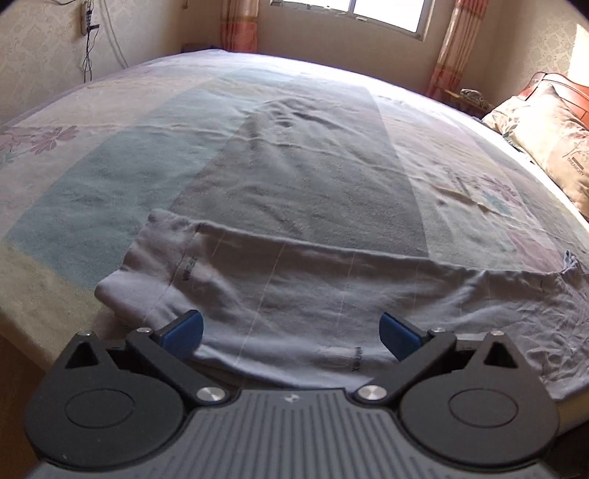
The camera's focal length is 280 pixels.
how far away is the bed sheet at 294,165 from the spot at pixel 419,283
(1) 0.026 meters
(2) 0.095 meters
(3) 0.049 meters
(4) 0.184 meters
(4) 0.184 meters
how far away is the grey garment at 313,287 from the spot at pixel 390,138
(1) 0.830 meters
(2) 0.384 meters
(2) 0.384 meters
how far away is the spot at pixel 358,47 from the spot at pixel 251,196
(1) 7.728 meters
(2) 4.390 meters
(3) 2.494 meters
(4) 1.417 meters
(3) 2.494 meters
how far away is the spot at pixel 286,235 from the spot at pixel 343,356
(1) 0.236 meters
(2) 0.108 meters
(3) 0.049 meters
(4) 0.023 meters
(2) 0.108 meters
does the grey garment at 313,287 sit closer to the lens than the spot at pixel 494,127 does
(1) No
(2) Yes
(2) Yes
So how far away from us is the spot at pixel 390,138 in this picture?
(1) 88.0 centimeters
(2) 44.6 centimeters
(2) 44.6 centimeters
